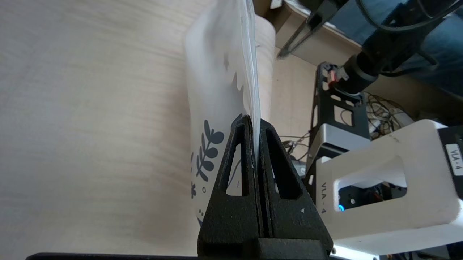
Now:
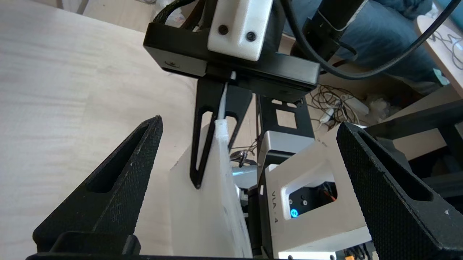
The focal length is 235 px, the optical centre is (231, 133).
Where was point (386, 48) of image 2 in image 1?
[455, 63]
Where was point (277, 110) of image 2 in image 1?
[335, 106]
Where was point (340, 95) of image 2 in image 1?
[390, 108]
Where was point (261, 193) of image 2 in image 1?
[310, 183]
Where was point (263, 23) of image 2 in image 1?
out of view
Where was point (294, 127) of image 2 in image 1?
[350, 125]
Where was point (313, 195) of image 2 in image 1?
[360, 196]
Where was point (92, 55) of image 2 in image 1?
[192, 17]
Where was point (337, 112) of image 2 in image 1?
[384, 125]
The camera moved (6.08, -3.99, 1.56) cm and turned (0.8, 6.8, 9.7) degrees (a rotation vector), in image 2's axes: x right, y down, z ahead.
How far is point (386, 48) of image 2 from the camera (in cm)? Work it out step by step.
In image 1: (455, 63)
Lens distortion: small
Corrected for the turn = (455, 63) rotated by (-0.8, -6.8, -9.7) degrees = (394, 42)
Disparity in x = 394 - 386 = 8 px, too small to triangulate
Depth by eye: about 142.1 cm
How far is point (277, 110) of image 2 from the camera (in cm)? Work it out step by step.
In image 1: (335, 106)
Lens distortion: small
Corrected for the turn = (335, 106) rotated by (-0.8, -6.8, -9.7) degrees = (298, 96)
Disparity in x = 298 - 277 = 21 px
Pixels from centre = 298 - 231 = 67 px
Depth = (focal length * move right - pixels from centre * move ahead) / disparity = (235 * 6.08 - 67 * 1.56) / 21 = (1428.8 - 104.52) / 21 = 1324.28 / 21 = 63.1 cm
